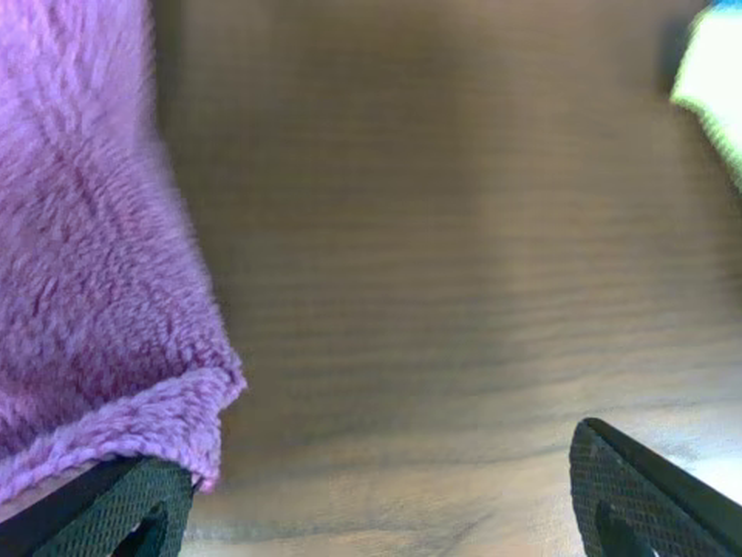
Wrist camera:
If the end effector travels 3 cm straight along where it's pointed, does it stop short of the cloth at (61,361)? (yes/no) no
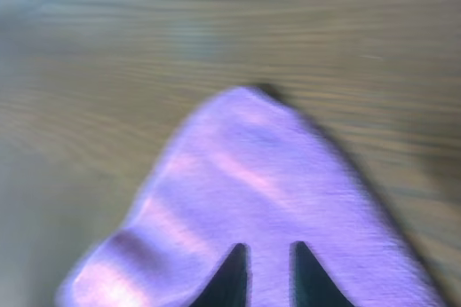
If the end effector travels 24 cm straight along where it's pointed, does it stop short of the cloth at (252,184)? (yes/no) no
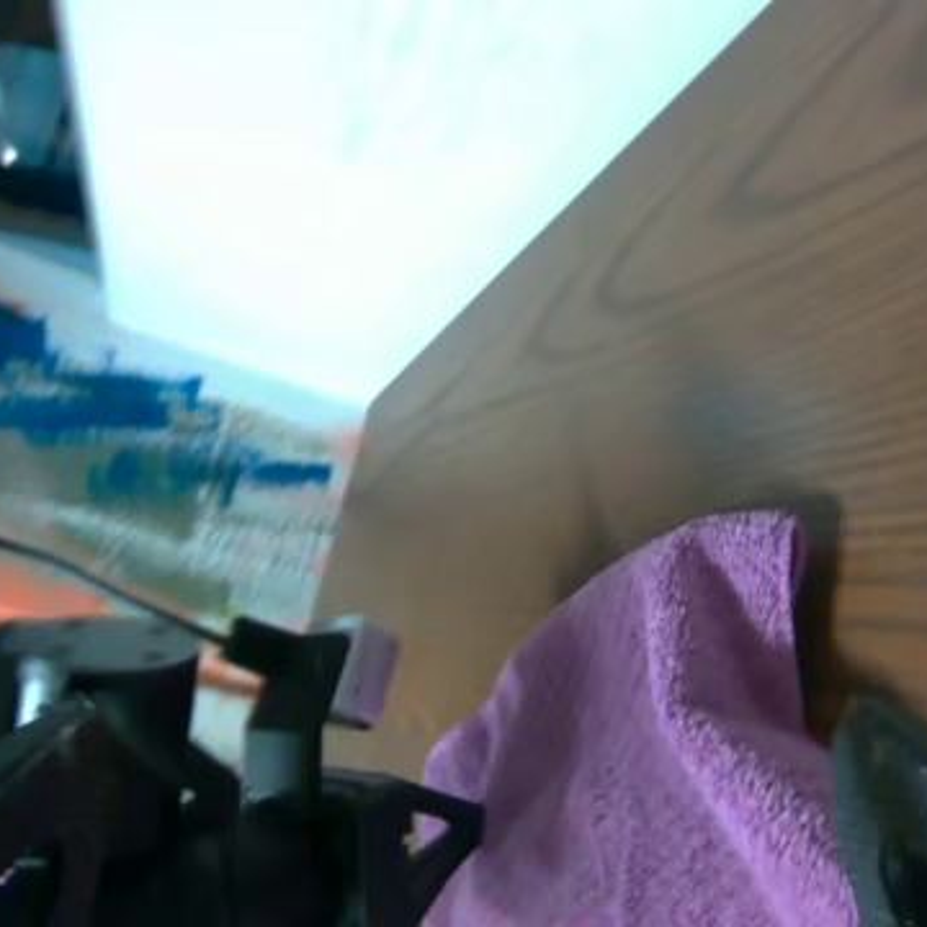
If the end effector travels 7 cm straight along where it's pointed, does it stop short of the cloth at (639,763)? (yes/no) yes
